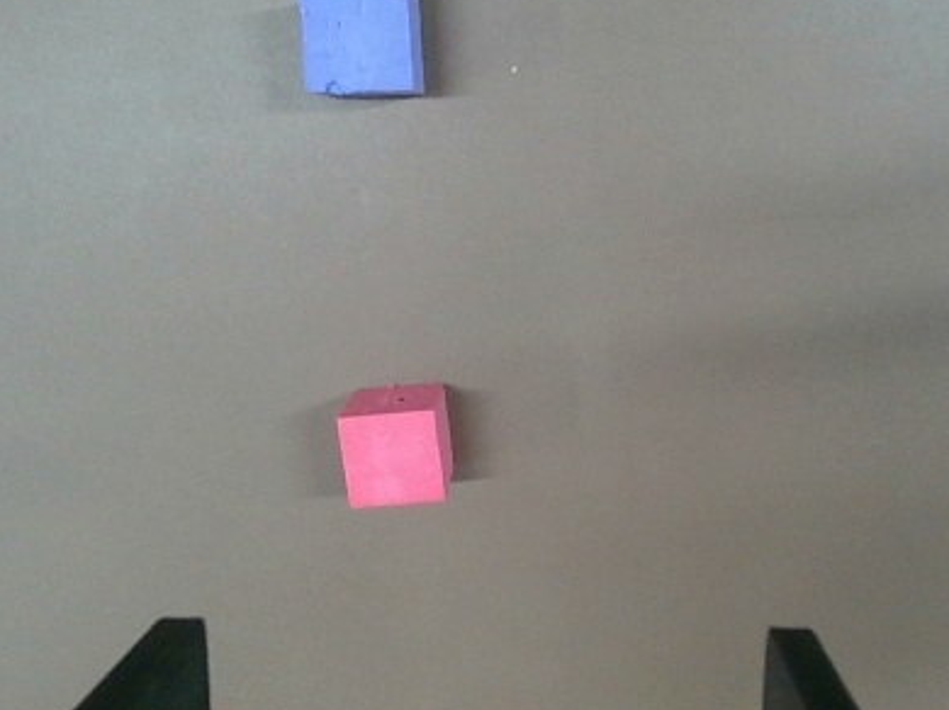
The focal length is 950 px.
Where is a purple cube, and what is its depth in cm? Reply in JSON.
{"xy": [358, 23], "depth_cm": 52.3}
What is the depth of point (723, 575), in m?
0.658
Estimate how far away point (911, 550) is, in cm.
65.7
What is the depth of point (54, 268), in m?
0.606
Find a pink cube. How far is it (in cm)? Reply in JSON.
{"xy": [397, 453], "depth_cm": 57.5}
